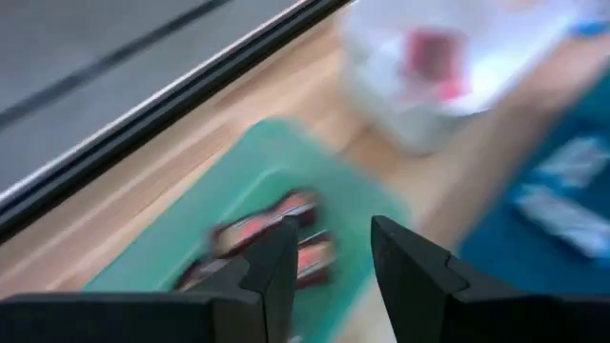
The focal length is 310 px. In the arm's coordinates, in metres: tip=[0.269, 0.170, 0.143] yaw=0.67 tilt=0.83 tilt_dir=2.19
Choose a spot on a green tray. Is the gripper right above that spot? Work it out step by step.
Green tray: at (276, 162)
Going straight down, the gripper lands at: (312, 281)
Offset right in the picture ≈ -0.030 m
Offset up in the picture ≈ 0.103 m
Picture right, in the arm's axes = (cos(yaw), sin(yaw)) = (cos(0.67), sin(0.67)) = (0.784, 0.621)
Picture up, in the arm's axes = (-sin(yaw), cos(yaw)) = (-0.621, 0.784)
Move = offset right · picture right + offset up · picture up = -0.030 · (0.784, 0.621) + 0.103 · (-0.621, 0.784) = (-0.087, 0.062) m
New position = tip + move = (0.269, 0.170) + (-0.087, 0.062) = (0.182, 0.232) m
Distance to move = √((-0.087)² + 0.062²) = 0.107 m
Lined up (within 0.02 m)? 0.107 ≥ 0.02, so no
